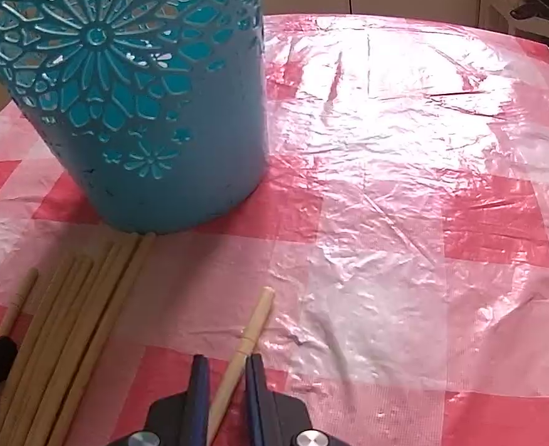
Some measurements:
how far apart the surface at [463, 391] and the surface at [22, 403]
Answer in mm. Looks like 166mm.
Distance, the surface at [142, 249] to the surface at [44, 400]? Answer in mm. approx 80mm
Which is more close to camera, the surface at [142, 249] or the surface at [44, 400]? The surface at [44, 400] is the nearer one.
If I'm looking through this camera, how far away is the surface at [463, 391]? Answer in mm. Somewhere near 109mm.
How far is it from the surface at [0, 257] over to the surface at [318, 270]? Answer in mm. The distance is about 171mm.
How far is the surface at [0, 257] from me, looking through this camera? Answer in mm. Maybe 175mm.
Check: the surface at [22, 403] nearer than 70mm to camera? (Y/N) N
